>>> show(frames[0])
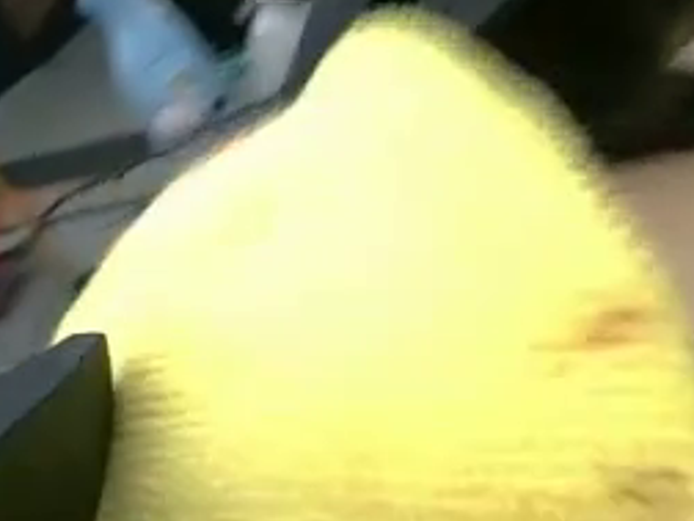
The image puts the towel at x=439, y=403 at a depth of 8.7 centimeters.
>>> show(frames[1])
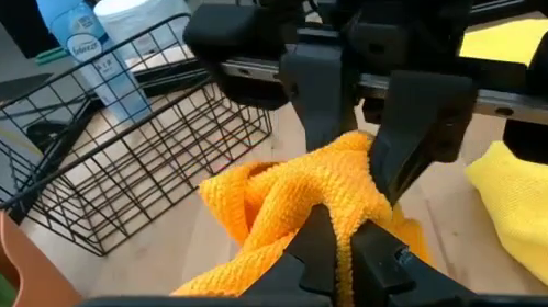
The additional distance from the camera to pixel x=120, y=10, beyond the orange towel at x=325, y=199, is 192.2 centimeters.
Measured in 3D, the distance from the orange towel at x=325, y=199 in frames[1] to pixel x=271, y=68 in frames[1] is 8.5 centimeters.
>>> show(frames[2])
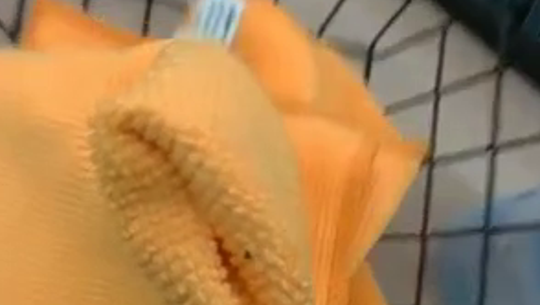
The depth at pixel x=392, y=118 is 27.5 centimeters.
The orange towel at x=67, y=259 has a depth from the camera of 10.9 centimeters.
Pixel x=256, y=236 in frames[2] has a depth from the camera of 8.1 centimeters.
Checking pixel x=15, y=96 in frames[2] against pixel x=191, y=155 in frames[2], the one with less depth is pixel x=191, y=155 in frames[2].
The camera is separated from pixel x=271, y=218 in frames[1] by 11.0 centimeters.
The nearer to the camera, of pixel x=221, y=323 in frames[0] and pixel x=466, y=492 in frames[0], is pixel x=466, y=492 in frames[0].
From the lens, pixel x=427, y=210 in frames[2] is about 26.3 centimeters away.
